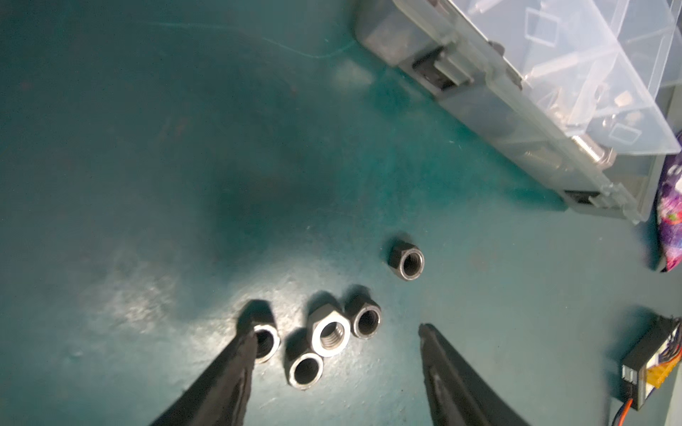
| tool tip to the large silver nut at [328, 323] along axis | 32mm. |
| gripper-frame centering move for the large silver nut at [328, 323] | Left by 4mm / down by 29mm. |
